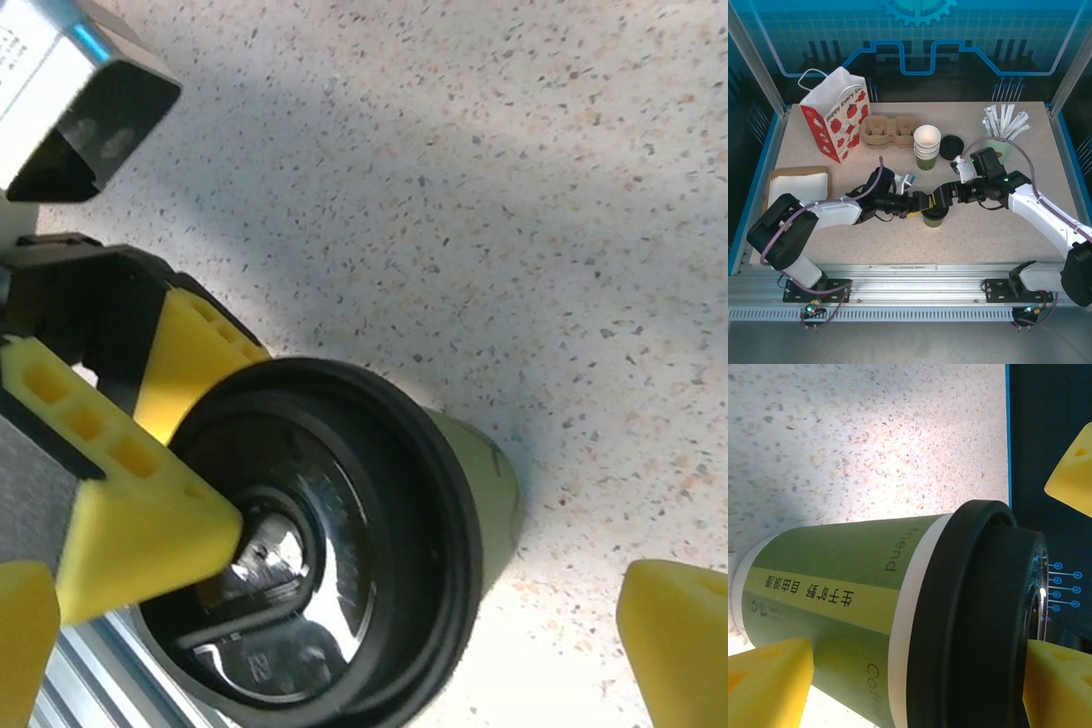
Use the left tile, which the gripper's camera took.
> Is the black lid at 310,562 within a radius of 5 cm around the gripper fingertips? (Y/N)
Y.
